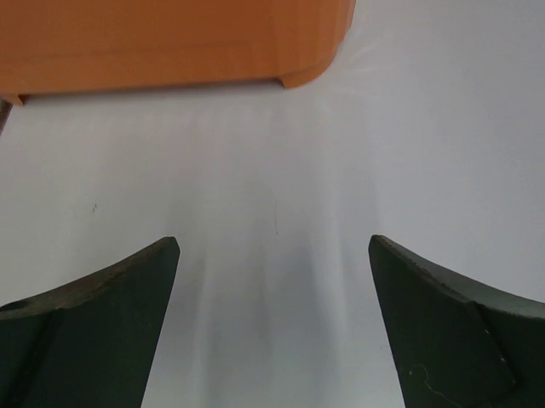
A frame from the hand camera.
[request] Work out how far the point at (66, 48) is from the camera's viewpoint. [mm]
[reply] 235 mm
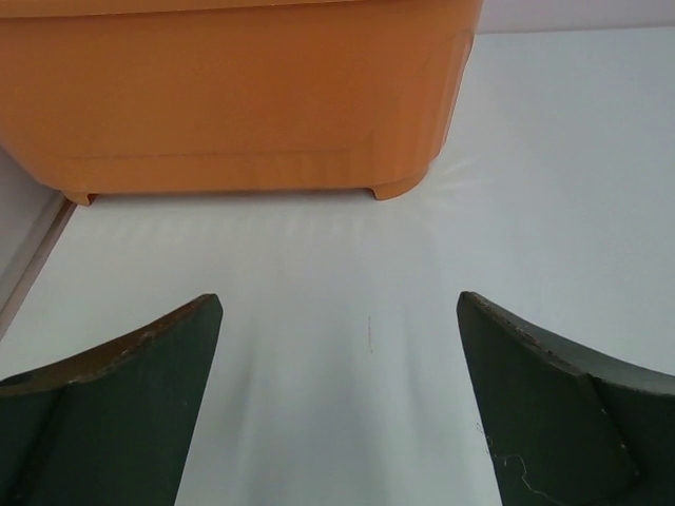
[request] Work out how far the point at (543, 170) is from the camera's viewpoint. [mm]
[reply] 345 mm
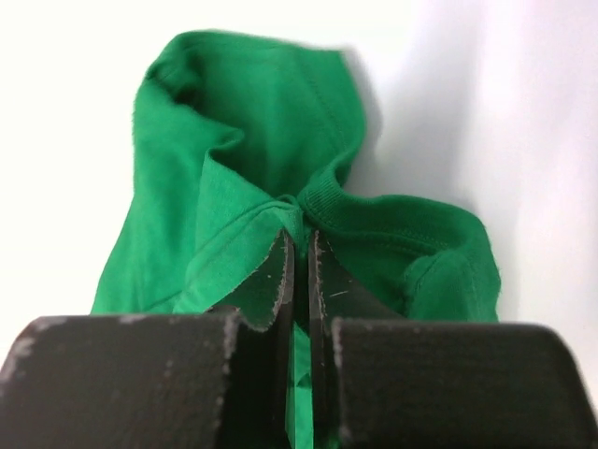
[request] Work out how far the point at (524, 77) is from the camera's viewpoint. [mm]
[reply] 134 mm
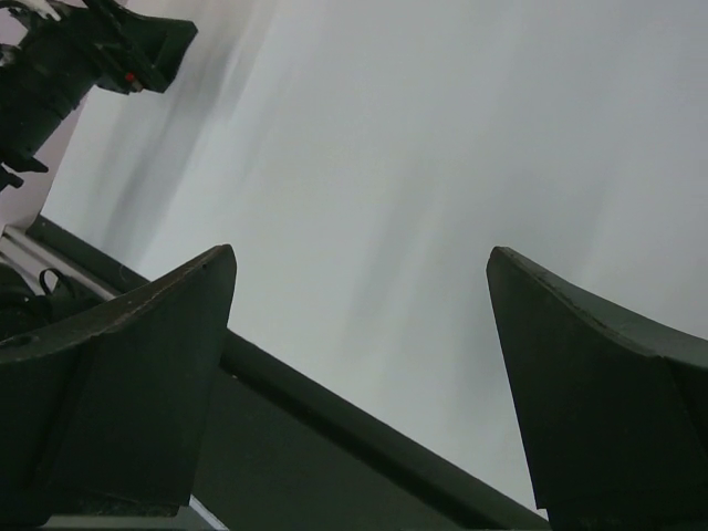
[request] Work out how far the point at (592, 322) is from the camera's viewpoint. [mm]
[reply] 86 mm
